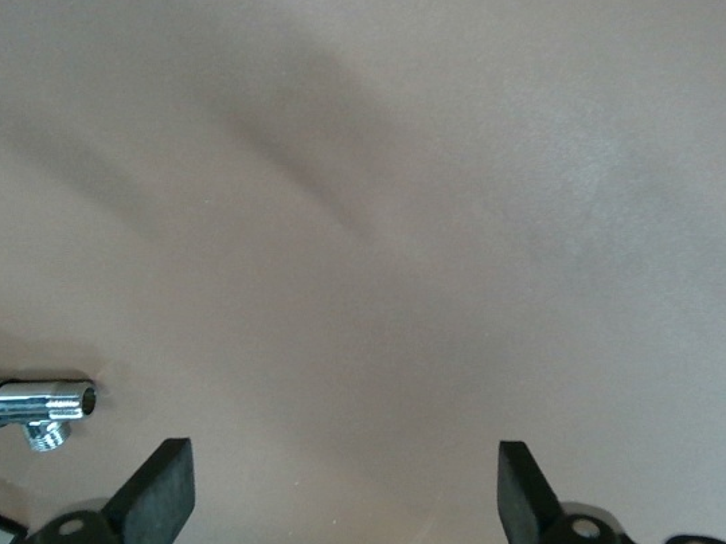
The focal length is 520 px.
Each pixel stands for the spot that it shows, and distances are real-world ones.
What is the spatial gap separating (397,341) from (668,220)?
138 millimetres

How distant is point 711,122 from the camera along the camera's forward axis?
0.681 feet

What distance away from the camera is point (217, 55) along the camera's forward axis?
0.201 m

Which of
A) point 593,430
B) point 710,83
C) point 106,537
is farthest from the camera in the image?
point 593,430

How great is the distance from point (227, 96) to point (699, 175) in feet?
0.658

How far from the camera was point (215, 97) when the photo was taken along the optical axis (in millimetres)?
208

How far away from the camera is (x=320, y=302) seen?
0.254m

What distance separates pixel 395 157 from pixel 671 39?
114 mm

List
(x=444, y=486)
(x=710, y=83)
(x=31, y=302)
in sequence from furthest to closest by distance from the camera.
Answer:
(x=444, y=486), (x=31, y=302), (x=710, y=83)

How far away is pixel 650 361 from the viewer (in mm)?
267

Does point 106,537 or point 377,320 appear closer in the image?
point 106,537

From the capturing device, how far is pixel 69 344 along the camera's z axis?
0.269 metres

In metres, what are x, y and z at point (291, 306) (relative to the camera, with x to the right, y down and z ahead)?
(-0.035, 0.017, 0.255)

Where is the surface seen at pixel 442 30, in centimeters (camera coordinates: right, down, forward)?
(3.0, -9.1, 19.4)

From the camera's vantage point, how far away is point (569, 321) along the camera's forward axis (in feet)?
0.840

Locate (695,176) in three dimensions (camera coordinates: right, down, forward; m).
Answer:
(0.143, -0.041, 0.219)

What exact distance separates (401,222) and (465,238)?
0.030 m

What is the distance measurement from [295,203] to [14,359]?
17.6 centimetres

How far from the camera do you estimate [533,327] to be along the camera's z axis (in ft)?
0.846

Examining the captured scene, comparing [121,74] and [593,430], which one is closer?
[121,74]

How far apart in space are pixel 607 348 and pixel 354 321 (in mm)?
131

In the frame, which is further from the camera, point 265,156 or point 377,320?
point 377,320

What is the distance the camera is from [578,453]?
30.0 centimetres
